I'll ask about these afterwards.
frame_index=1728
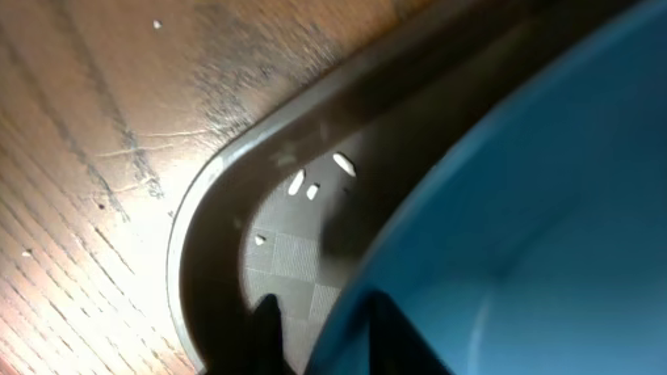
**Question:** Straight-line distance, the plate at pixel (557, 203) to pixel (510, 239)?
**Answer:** 14 millimetres.

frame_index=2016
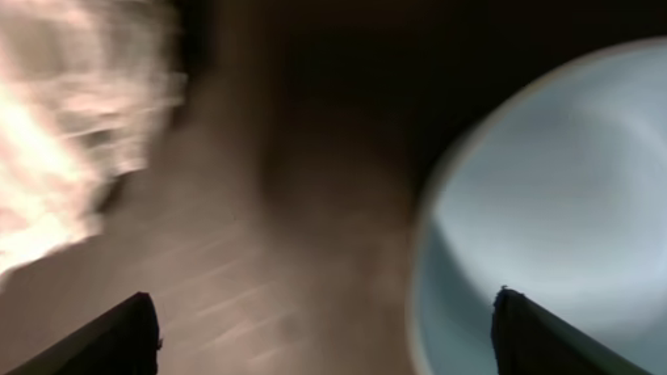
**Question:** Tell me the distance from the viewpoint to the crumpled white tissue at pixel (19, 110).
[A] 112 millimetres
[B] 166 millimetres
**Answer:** A

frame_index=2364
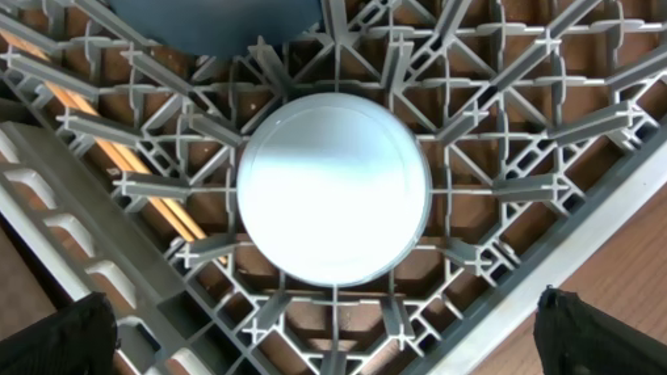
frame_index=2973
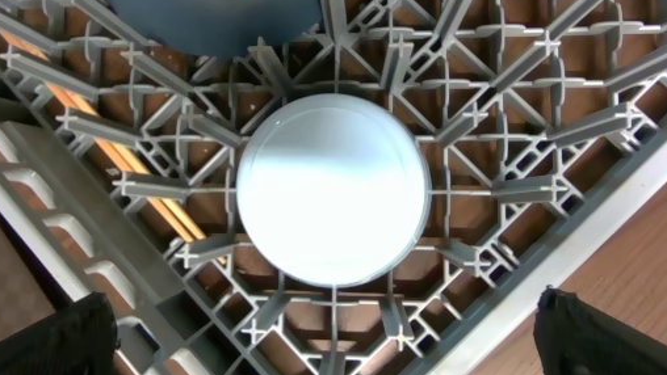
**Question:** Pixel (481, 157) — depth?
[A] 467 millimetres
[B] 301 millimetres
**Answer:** B

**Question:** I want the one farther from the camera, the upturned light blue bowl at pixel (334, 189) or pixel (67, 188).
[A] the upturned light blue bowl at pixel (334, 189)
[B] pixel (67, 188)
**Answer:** B

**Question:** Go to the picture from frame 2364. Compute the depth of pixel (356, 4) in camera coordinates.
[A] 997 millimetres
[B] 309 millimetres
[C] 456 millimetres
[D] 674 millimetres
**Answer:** B

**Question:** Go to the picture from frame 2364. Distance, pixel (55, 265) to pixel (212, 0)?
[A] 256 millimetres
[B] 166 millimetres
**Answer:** B

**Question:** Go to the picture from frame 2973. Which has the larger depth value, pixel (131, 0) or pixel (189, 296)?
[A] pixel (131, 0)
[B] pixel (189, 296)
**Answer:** B

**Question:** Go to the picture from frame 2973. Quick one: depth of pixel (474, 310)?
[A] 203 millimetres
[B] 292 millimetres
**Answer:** B

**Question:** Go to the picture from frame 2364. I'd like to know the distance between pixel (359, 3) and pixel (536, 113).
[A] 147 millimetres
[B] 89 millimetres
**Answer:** A

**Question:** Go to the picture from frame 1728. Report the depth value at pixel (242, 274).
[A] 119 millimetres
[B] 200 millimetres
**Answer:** A

